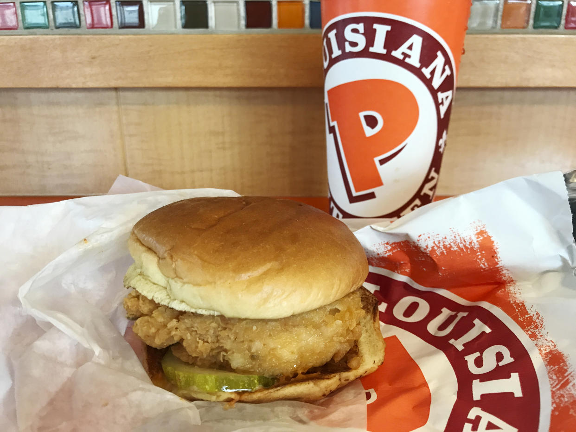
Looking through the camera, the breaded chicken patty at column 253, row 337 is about 26 cm away.
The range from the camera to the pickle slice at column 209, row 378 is 26 cm.
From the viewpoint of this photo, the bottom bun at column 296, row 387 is 26 cm away.
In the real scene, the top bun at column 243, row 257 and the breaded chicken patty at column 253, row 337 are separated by 4 cm, point to point.
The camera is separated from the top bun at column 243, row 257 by 25 cm.
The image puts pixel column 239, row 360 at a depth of 26 cm.
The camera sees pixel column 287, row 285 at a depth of 25 cm.
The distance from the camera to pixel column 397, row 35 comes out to 32 cm.
